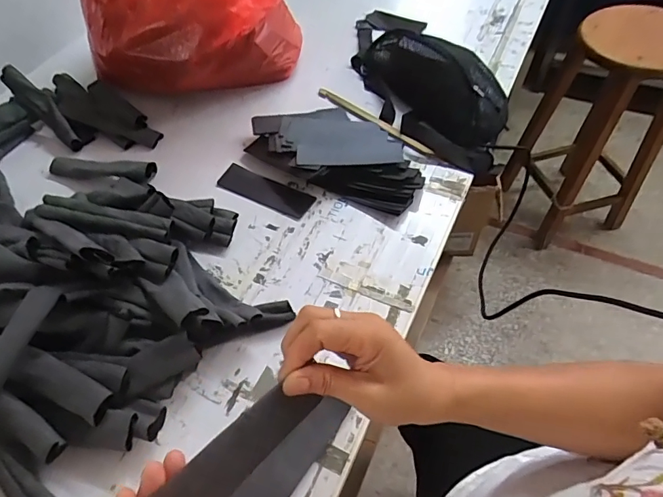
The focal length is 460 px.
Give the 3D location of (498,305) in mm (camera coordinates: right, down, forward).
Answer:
(511, 174, 1446)

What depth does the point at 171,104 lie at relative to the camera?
0.798 m

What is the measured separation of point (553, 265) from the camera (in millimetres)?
1494

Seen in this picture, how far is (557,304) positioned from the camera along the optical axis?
54.26 inches

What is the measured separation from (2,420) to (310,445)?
31.1 centimetres

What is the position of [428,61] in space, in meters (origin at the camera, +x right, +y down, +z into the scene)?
(0.157, -0.305, 0.764)

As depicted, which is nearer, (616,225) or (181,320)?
(181,320)

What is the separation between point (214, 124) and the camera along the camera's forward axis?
0.759m

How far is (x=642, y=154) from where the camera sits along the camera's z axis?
1.459 m

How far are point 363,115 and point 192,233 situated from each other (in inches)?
14.43

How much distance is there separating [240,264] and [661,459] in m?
0.465

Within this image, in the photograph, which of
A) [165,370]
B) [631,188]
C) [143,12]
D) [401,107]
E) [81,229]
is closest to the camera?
[165,370]

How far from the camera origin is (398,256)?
61.0 centimetres

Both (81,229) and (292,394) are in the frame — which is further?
(81,229)

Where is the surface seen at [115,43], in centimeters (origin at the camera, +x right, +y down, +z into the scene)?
(-33.0, -31.2, 68.6)

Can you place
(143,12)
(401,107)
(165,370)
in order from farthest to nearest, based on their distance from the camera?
(401,107), (143,12), (165,370)

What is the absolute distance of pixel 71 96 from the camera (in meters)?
0.794

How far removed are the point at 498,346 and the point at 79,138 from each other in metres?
1.194

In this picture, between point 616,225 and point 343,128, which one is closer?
point 343,128

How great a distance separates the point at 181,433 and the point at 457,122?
572 mm

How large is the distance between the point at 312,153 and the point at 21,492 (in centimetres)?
51.3

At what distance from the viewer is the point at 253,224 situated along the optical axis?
646mm

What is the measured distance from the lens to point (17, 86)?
74.8 centimetres
